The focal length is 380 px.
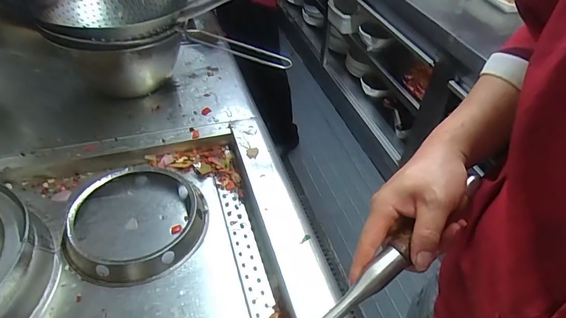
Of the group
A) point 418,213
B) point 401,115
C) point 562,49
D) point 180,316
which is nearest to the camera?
point 562,49

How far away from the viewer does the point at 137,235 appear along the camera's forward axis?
66.0 centimetres

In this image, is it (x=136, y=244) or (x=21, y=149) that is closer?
(x=136, y=244)

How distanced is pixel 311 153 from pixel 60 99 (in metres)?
1.18

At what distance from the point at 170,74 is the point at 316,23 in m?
2.02

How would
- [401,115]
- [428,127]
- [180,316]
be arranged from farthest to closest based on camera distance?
[401,115] > [428,127] > [180,316]

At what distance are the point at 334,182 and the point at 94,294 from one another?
4.402ft

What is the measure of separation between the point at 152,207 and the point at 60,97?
1.386 ft

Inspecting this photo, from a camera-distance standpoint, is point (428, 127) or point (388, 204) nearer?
point (388, 204)

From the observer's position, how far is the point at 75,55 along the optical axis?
2.463ft

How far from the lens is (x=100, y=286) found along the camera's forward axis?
59.1 centimetres

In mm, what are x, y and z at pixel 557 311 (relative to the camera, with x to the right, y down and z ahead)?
(171, 95, 234)

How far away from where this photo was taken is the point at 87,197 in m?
0.68

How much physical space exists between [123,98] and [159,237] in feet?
1.34

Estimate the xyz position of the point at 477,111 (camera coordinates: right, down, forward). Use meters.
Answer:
(0.195, -0.048, 0.376)

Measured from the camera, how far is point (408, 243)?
0.35 m

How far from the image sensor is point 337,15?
1.90 meters

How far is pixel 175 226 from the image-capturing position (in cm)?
67.2

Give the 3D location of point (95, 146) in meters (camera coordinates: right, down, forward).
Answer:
(-0.380, -0.026, 0.761)

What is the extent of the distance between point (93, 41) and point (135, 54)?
81mm

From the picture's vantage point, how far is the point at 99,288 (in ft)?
1.93

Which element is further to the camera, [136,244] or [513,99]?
[136,244]

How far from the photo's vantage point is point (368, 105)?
75.21 inches
